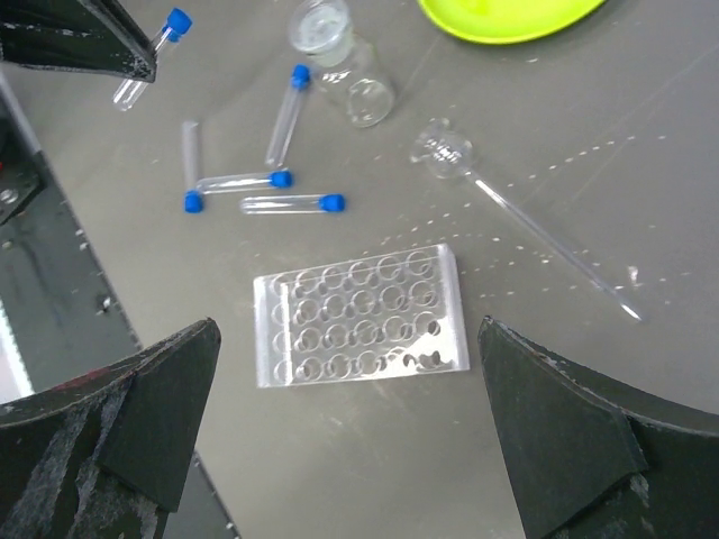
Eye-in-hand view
Does the blue cap at (330, 202) appear on the right-hand side relative to the gripper? Write 1 for yes and 0 for no.
0

What lateral offset separates the lime-green plate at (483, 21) from the gripper's fingertips?
9.3 centimeters to the right.

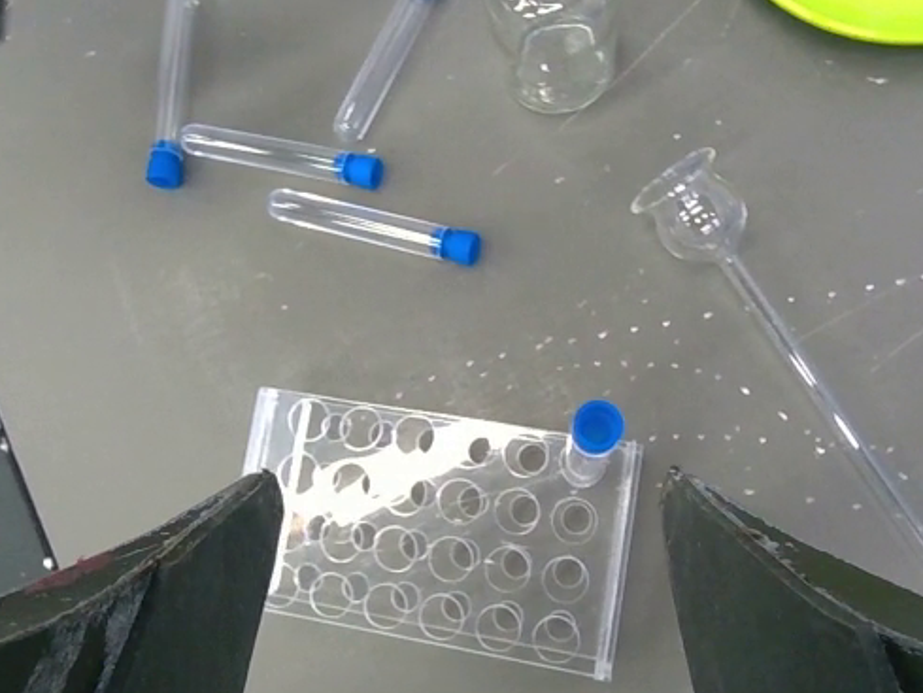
Does the blue cap at (595, 422) appear on the right-hand side relative to the gripper? Write 1 for yes and 0 for no.
1

